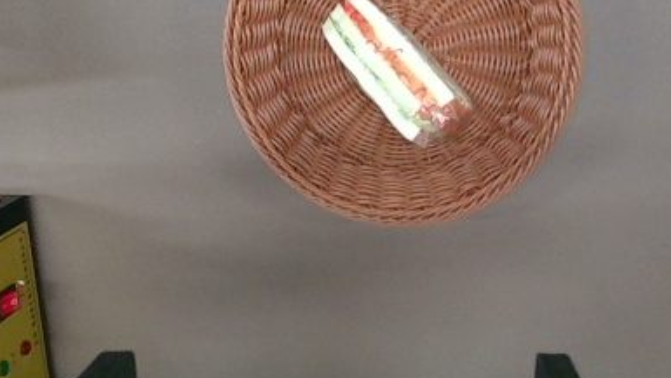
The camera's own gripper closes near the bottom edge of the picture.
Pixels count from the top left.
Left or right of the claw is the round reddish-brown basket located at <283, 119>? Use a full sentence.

The round reddish-brown basket located at <283, 119> is positioned to the gripper's left.

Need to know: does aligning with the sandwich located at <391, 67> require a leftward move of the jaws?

No.

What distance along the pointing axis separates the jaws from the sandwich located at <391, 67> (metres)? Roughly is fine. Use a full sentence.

For the fingertips to be even with the sandwich located at <391, 67>, the arm must advance 0.36 metres.

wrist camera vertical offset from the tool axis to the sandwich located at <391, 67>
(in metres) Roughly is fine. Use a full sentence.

The up/down move of the end effector in its own frame that lines it up with the sandwich located at <391, 67> is 0.05 metres up.

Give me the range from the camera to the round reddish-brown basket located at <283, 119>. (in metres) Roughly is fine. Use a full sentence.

The round reddish-brown basket located at <283, 119> has a depth from the camera of 0.60 metres.

